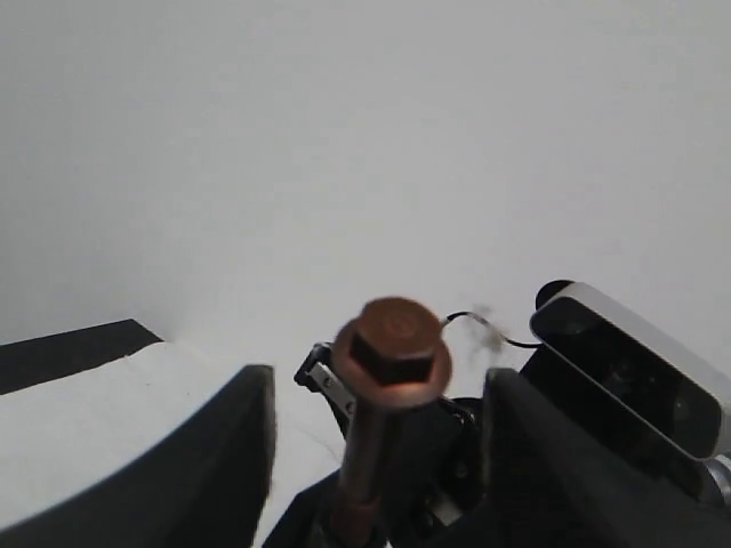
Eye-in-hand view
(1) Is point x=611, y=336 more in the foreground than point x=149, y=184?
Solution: Yes.
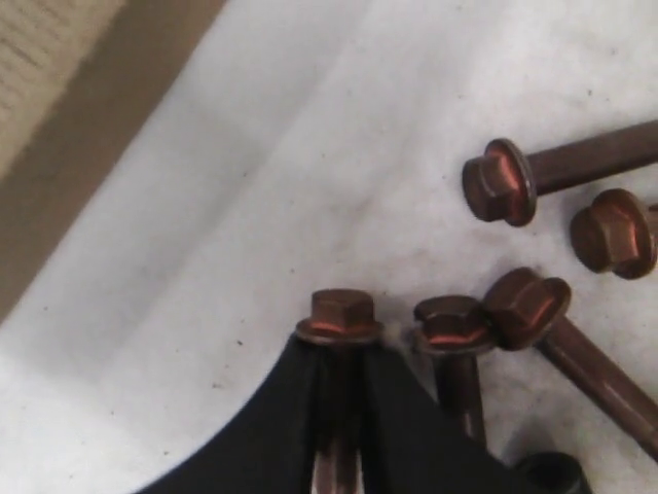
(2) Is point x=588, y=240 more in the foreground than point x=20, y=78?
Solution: No.
